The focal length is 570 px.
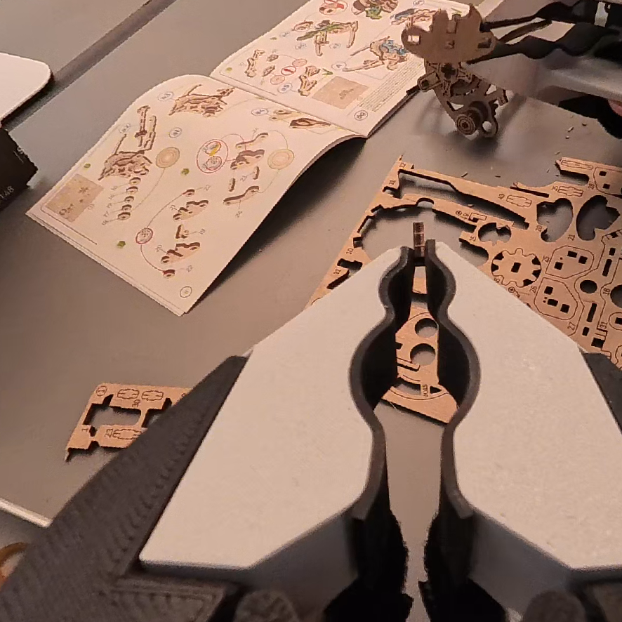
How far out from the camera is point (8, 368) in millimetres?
305

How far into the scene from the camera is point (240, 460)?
0.268ft

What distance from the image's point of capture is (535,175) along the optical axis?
287 mm

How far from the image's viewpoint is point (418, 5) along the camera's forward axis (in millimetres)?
411

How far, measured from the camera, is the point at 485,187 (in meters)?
0.284

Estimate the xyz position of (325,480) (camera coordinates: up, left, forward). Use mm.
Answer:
(-22, -3, 76)

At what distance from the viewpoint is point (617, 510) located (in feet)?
0.210

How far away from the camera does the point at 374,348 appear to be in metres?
0.100

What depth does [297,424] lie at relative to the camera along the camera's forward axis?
0.281 ft

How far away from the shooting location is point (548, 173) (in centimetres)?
28.6
